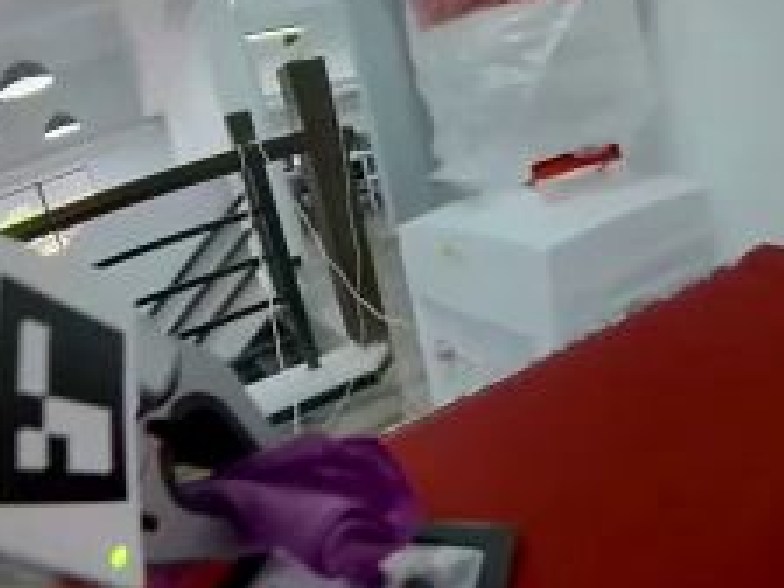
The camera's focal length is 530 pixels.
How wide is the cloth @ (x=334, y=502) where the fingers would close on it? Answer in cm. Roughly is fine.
approximately 5 cm
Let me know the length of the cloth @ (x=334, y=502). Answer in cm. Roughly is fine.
approximately 8 cm
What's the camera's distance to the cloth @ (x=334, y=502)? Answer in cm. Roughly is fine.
approximately 21 cm
